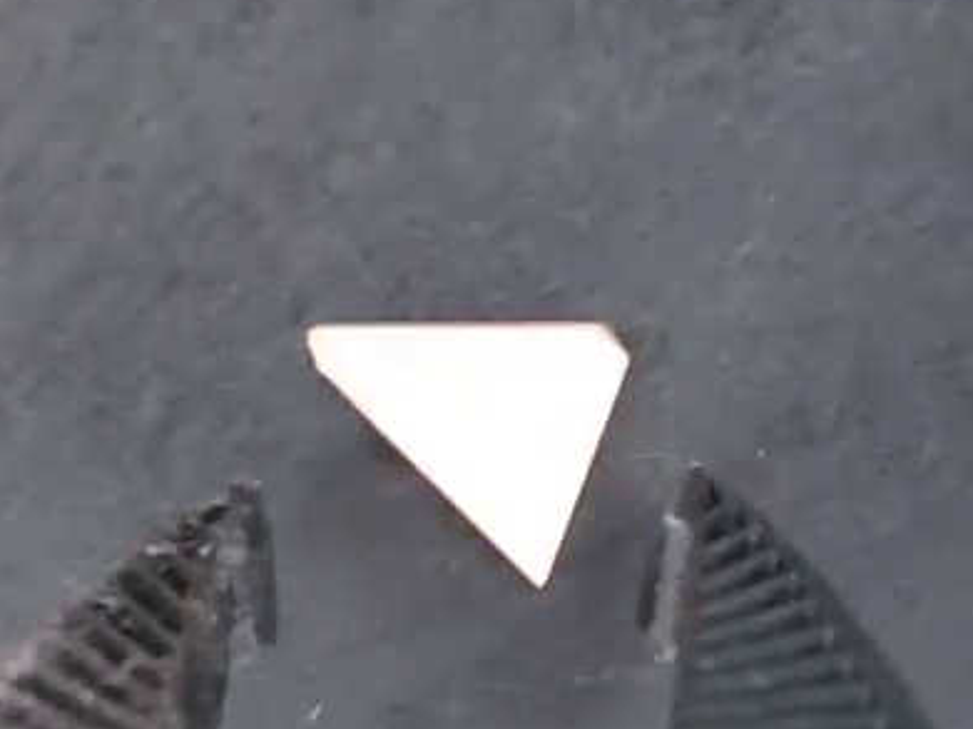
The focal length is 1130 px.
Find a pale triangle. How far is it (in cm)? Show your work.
Location: (486, 406)
Edge pixels: (417, 467), (560, 322)
Size in the image = √((560 - 417)² + (467 - 322)²) = 204 px
Real size ≈ 2.5 cm
Depth = focal length × real size / size in the image = 1130 × 2.5 / 204 = 13.8 cm
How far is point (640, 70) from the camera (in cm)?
11.9
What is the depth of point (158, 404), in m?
0.133
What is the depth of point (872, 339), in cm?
13.5
